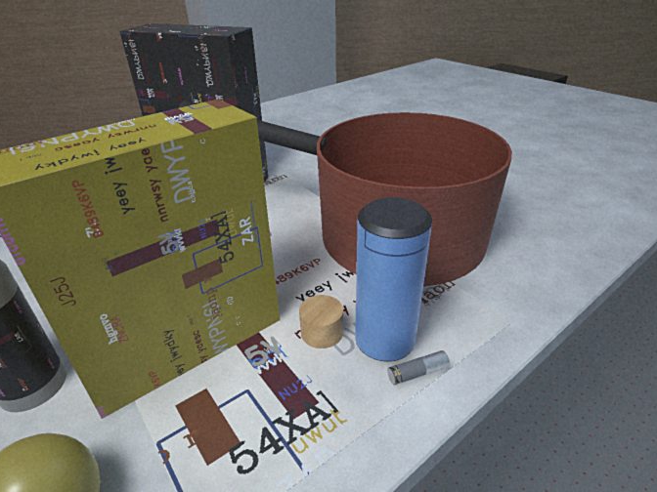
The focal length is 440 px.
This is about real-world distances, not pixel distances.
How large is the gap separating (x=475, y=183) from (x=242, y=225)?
20.7cm

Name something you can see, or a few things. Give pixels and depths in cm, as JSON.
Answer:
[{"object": "box", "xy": [140, 242], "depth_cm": 28.7}, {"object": "can", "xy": [390, 275], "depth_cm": 31.4}, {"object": "pot", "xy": [407, 163], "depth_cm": 57.7}, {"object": "cylinder", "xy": [321, 321], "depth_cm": 37.3}]

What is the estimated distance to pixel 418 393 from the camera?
347 millimetres

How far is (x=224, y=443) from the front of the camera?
315 mm

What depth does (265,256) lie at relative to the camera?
0.36 meters

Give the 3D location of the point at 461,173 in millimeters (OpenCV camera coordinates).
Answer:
(165, -90, 544)

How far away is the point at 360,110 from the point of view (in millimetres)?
902

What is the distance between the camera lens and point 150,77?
22.17 inches

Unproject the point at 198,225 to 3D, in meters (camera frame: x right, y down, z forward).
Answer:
(-0.092, -0.015, 0.309)

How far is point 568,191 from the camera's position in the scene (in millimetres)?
607

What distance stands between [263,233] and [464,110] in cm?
68.2

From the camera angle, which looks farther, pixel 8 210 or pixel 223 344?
pixel 223 344

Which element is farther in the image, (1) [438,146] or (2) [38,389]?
(1) [438,146]

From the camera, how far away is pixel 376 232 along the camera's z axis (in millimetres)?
298

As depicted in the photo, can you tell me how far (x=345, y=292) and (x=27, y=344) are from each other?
0.27 meters

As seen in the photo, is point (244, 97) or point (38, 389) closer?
point (38, 389)

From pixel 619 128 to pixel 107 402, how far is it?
0.89 metres

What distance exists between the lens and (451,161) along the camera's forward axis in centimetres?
54.9
